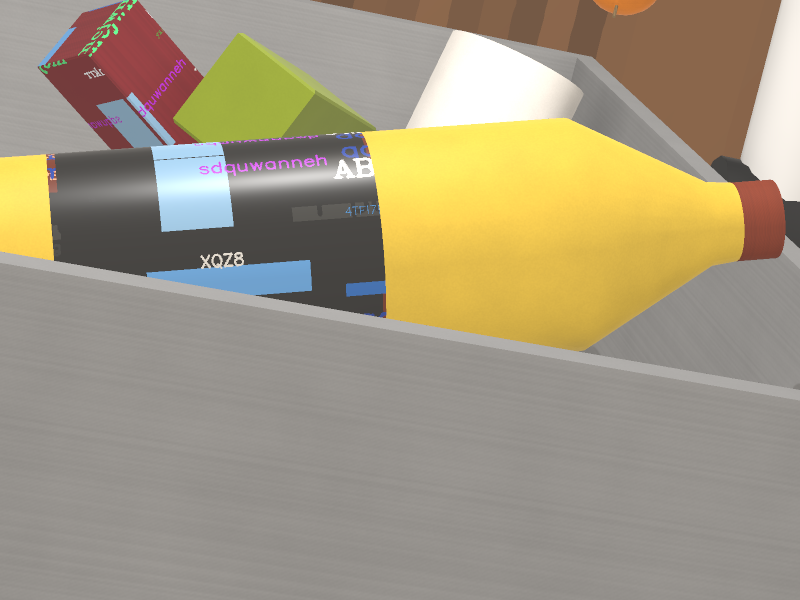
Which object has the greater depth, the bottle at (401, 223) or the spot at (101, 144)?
spot at (101, 144)
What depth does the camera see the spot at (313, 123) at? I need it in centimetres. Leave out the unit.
106.7
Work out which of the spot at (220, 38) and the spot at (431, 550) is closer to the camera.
spot at (431, 550)
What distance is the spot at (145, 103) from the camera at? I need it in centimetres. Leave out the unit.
110.1
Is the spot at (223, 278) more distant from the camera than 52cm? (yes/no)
yes
